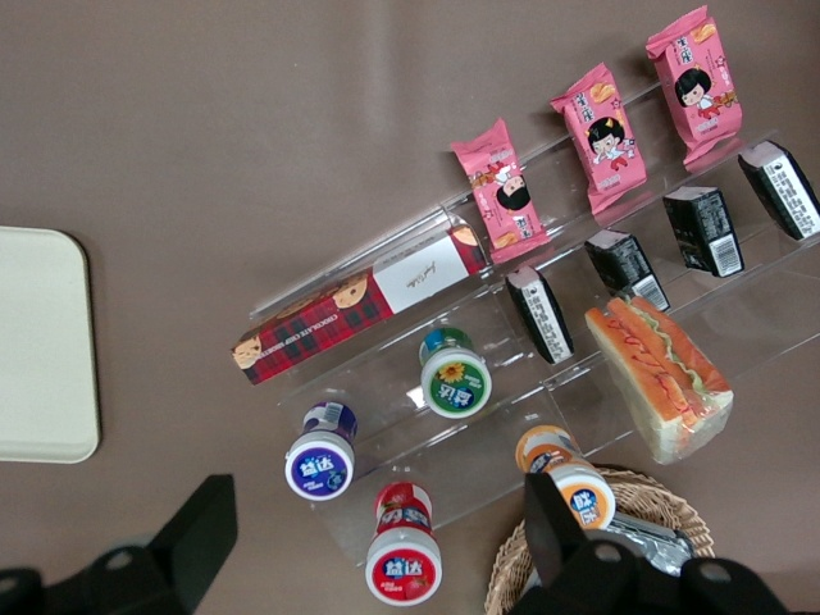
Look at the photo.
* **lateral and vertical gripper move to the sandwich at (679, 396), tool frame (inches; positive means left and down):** [-7.0, 0.9]
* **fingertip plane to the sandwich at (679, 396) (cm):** 15.7
